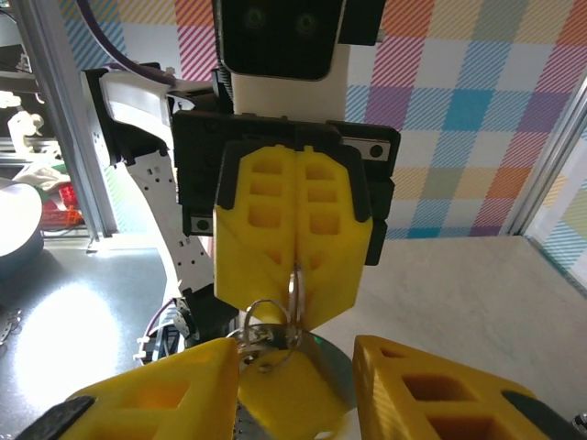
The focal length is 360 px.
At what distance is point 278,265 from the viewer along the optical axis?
0.10 m

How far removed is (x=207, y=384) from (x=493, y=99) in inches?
33.11

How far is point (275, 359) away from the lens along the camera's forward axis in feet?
0.32

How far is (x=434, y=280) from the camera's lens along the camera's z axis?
750mm

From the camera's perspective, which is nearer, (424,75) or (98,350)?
(98,350)

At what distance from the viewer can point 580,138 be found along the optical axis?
77.5 centimetres

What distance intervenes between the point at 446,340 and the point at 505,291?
21.0 cm

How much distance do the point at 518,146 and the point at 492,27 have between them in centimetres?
28.6

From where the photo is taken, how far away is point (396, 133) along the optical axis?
16.5cm

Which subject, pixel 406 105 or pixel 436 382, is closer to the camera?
pixel 436 382

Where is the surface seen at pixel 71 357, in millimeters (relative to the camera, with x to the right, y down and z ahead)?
(-341, 215, 561)

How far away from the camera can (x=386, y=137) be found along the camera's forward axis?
0.16 m

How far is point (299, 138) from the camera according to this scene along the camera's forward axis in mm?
142

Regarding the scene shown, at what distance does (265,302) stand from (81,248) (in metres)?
0.79

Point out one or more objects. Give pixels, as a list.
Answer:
- keyring [268,335]

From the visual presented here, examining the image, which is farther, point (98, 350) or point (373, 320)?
point (373, 320)

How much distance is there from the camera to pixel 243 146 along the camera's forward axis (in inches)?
5.23

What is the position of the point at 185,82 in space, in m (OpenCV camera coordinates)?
(-0.096, -0.128, 0.333)
